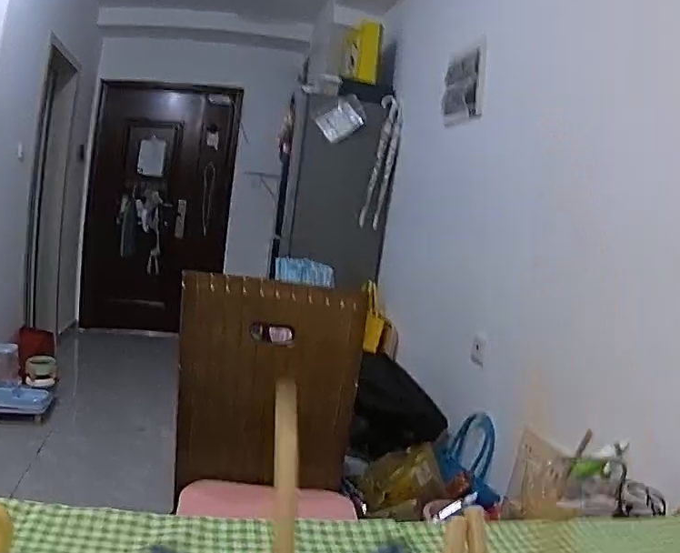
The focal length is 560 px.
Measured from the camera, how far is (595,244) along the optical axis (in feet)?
4.53

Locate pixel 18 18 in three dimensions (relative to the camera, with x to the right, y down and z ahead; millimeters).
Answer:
(-1478, -1384, 2232)

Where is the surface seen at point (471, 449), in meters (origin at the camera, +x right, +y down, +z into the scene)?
(0.453, 0.564, 1.791)

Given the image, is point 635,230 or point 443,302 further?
point 443,302

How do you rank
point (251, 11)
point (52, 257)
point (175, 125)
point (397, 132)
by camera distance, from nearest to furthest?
point (397, 132), point (52, 257), point (251, 11), point (175, 125)

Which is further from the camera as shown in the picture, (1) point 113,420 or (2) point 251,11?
(2) point 251,11

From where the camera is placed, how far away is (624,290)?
1246 mm

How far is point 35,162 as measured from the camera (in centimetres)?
300.0

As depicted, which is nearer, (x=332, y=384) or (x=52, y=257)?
(x=332, y=384)

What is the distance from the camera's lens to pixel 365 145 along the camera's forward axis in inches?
118.91

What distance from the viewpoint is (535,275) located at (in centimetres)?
164.3

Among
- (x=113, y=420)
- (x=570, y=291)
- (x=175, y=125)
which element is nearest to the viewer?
(x=570, y=291)

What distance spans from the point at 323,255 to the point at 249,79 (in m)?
2.26

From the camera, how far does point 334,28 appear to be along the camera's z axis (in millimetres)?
3511

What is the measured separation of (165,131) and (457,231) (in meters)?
3.06

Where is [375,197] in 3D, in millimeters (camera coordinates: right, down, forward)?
(195, -437, 3067)

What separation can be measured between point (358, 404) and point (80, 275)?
11.260ft

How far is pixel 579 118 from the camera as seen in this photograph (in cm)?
148.3

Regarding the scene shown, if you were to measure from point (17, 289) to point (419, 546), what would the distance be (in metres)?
3.02

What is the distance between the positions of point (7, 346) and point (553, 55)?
9.008 ft

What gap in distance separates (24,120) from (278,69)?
95.86 inches

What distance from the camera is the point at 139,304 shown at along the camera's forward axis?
448.8cm

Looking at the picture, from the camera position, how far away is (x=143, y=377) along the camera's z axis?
3.29 m
